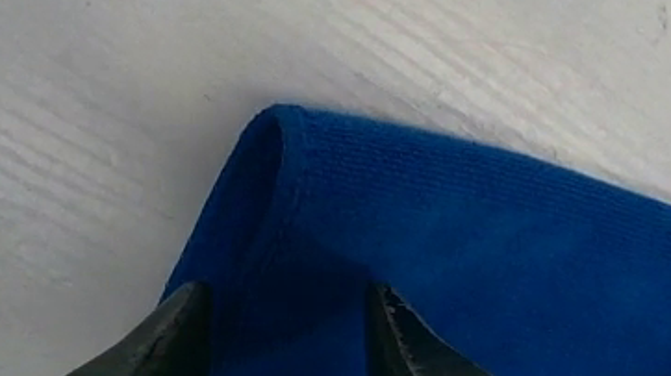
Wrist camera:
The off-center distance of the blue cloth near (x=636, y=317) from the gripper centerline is 80 mm right.
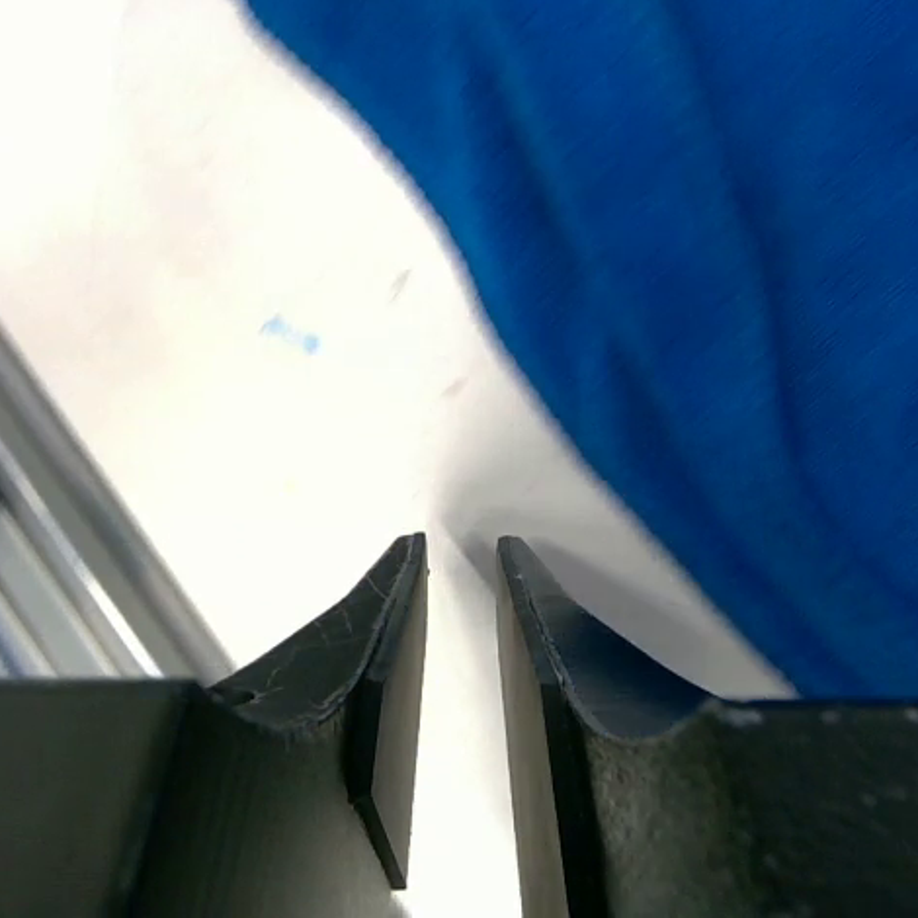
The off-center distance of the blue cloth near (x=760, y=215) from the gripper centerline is 47 mm right.
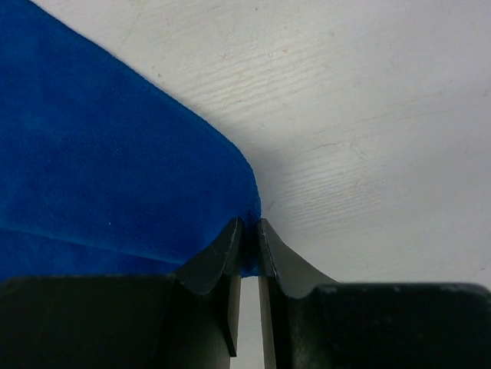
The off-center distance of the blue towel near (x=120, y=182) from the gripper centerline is 77 mm left.
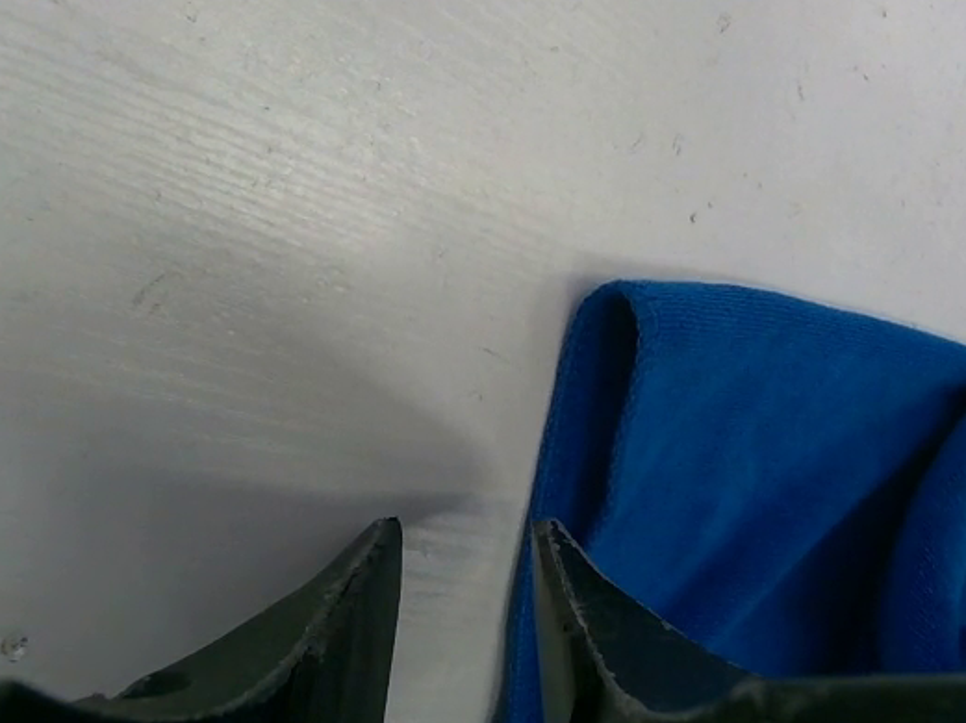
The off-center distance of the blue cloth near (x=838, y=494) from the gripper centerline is 115 mm right.
